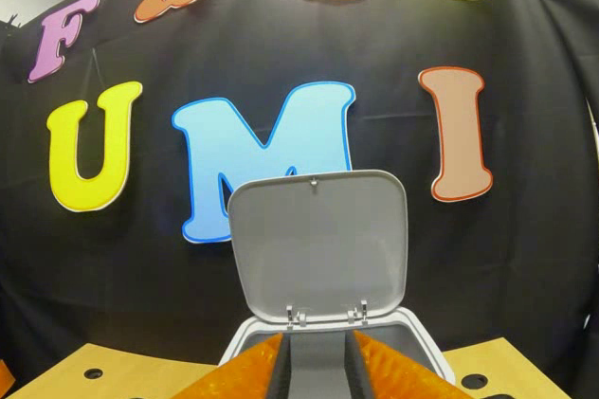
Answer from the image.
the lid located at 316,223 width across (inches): 7.4
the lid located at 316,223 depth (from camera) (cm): 31.3
